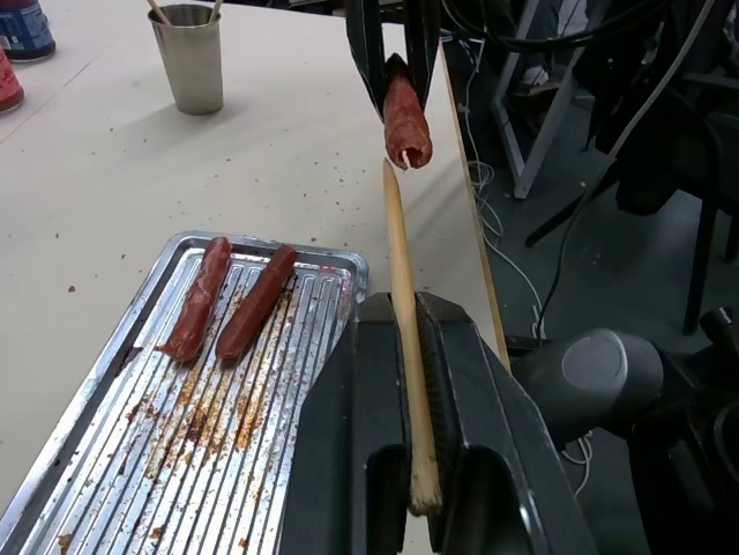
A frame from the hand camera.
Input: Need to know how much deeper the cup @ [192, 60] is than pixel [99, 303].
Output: 5.0 inches
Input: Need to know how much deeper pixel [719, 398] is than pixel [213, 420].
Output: 3.9 inches
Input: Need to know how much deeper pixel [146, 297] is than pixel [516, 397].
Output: 8.4 inches
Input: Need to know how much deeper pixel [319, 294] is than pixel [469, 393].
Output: 9.2 inches
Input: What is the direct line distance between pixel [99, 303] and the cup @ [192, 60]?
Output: 9.9 inches
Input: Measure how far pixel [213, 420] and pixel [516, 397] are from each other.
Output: 7.8 inches
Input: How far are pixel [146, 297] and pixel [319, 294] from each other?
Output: 4.2 inches
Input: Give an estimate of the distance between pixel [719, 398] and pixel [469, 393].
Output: 14.5 inches
